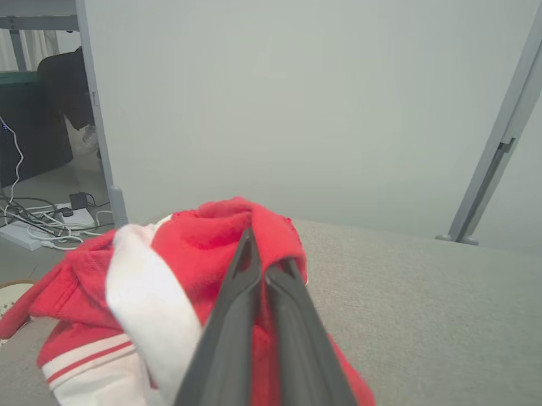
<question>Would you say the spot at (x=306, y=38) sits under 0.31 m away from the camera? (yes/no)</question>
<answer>no</answer>
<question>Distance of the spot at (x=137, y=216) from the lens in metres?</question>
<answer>Maybe 0.880 m.</answer>
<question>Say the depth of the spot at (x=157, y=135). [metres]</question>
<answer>Maybe 0.755 m.</answer>
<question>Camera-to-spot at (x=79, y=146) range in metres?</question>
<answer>It's 1.793 m away.</answer>
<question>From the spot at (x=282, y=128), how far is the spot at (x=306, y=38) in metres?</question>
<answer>Around 0.198 m.</answer>
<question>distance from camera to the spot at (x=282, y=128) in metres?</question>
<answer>Somewhere near 0.694 m.</answer>
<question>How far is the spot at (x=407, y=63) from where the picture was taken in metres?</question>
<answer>I'd say 0.595 m.</answer>
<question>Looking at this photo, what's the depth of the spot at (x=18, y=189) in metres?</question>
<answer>It's roughly 1.353 m from the lens.</answer>
